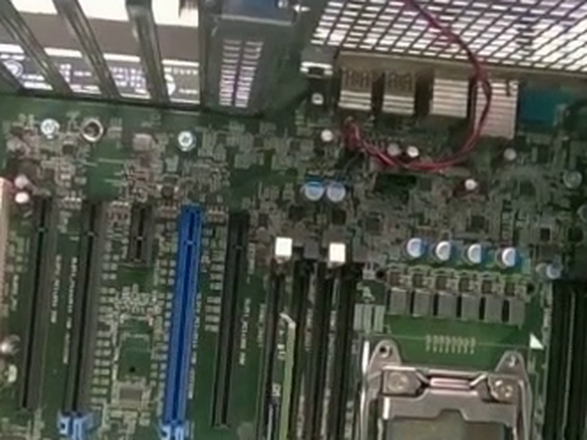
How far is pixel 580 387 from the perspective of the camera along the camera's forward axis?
0.31 meters

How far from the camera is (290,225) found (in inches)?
11.87

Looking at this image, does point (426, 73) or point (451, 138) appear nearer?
point (426, 73)

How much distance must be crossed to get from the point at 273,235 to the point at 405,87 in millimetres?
83

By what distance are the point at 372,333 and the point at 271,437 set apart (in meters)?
0.06

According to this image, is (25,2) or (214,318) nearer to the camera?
(25,2)

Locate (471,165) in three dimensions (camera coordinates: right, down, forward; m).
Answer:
(0.077, -0.023, 0.314)

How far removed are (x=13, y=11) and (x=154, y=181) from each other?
4.19 inches

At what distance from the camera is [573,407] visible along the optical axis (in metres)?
0.31

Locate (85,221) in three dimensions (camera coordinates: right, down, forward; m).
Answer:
(-0.086, 0.001, 0.283)

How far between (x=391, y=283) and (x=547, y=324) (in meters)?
0.07

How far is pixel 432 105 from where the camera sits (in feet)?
0.94

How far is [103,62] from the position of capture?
0.811 ft

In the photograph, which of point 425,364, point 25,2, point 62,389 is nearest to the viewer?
point 25,2

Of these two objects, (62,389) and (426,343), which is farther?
(426,343)

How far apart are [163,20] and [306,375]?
0.525 ft

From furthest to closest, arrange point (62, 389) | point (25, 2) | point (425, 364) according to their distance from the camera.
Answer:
1. point (425, 364)
2. point (62, 389)
3. point (25, 2)

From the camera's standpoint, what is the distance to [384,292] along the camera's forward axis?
30.3 centimetres

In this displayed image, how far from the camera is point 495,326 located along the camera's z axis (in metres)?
0.31

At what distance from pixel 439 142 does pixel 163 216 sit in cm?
12.4

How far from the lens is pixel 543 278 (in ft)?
1.03

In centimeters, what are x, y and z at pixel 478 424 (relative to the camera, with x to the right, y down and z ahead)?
(7.9, 8.8, 30.0)

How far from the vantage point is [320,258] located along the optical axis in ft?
0.96
